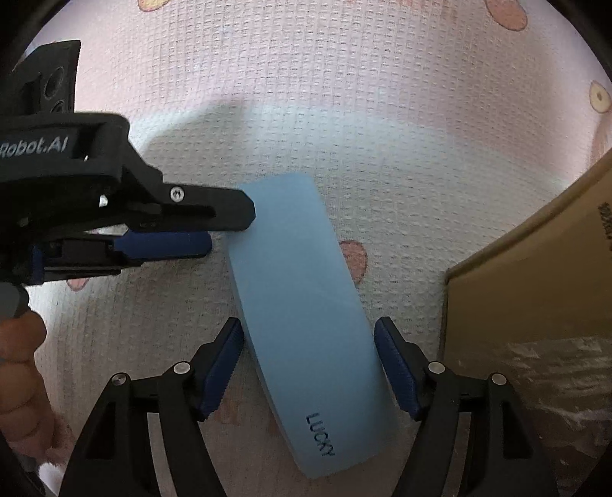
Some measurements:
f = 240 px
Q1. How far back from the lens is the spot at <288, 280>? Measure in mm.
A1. Looks like 107 millimetres.

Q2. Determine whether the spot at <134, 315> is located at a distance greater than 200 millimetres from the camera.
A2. no

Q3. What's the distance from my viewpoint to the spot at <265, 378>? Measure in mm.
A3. About 93 millimetres from the camera.

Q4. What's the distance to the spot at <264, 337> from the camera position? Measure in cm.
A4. 9.9 centimetres, roughly.

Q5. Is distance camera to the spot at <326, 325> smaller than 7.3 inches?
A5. yes

